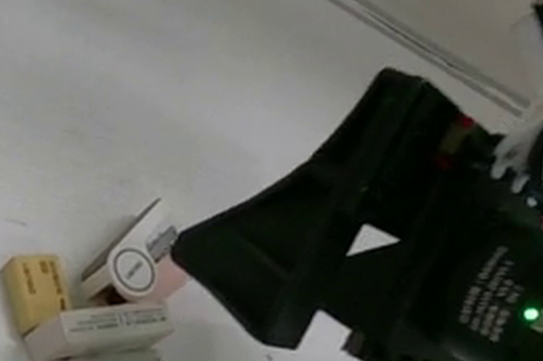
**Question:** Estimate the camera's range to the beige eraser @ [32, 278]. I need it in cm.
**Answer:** 35 centimeters

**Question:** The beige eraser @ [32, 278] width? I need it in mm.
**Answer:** 25 millimeters

